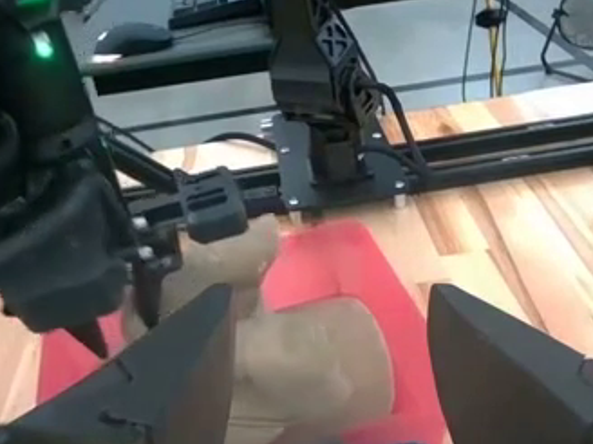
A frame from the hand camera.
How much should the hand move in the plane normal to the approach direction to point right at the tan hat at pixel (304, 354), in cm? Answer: Right by 0.3 centimetres and down by 13.7 centimetres.
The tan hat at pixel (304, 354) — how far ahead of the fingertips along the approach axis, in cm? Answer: Around 18.4 centimetres.
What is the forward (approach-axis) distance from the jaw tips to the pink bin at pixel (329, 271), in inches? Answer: Around 13.8 inches.
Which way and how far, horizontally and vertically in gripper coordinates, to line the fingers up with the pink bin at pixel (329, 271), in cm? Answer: Right by 3.1 centimetres and down by 16.8 centimetres.
